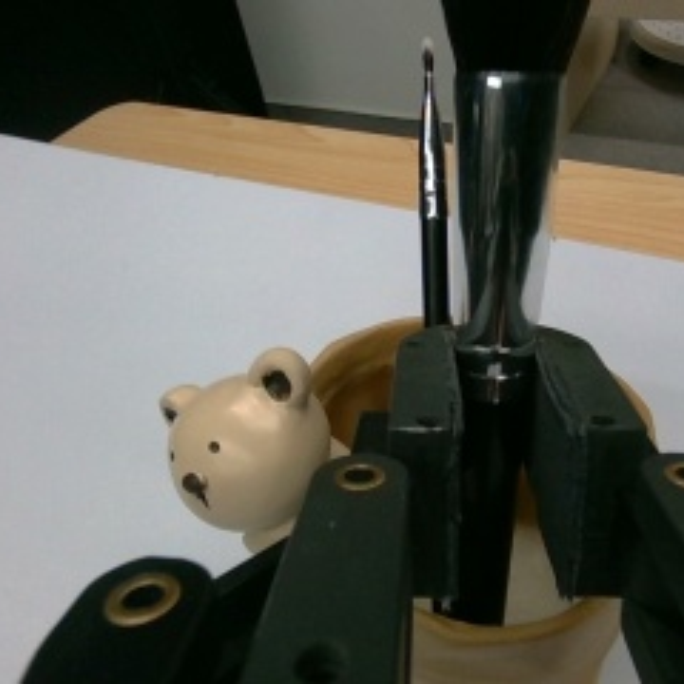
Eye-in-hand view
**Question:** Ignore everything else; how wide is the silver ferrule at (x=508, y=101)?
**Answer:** About 1.3 cm

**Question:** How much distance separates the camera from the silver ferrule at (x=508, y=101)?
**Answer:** About 7.8 cm

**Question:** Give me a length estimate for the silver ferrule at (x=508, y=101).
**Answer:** About 4.5 cm

